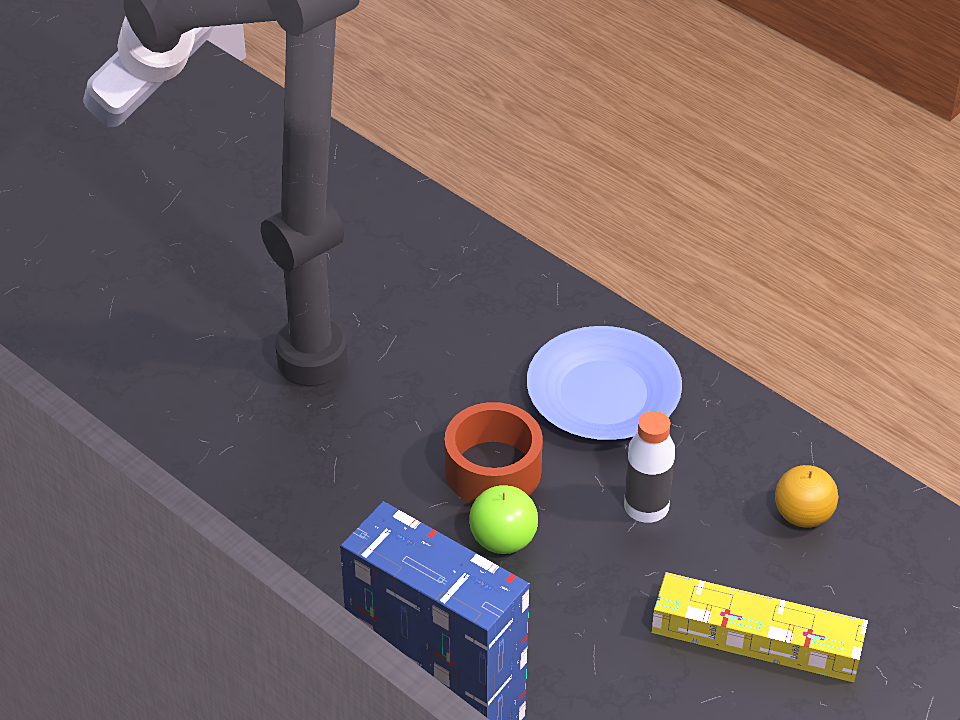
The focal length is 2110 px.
In camera coordinates, the plate located at [602, 381] has a depth of 2.18 m.
In camera coordinates, the box located at [441, 608] has a depth of 1.73 m.
In camera coordinates, the bottle located at [650, 469] has a depth of 2.00 m.
In camera coordinates, pixel [745, 632] has a depth of 1.92 m.
In camera coordinates, pixel [509, 633] has a depth of 1.75 m.
In camera coordinates, pixel [372, 492] has a depth of 2.08 m.
The distance between the camera and pixel [707, 67] comes out to 3.55 m.
The vector from the box located at [441, 608] to pixel [95, 91] has a length of 0.68 m.
